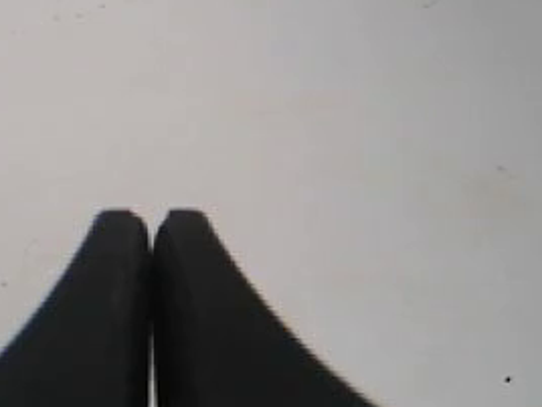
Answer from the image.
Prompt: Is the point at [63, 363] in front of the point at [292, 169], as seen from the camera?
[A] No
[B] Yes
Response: [B] Yes

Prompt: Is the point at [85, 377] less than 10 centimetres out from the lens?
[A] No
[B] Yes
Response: [B] Yes

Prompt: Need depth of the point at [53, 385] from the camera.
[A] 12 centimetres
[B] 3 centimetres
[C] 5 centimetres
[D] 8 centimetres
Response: [D] 8 centimetres

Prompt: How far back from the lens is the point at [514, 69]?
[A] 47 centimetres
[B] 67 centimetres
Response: [A] 47 centimetres

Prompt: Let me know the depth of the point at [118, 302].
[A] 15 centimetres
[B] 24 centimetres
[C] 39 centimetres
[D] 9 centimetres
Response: [D] 9 centimetres

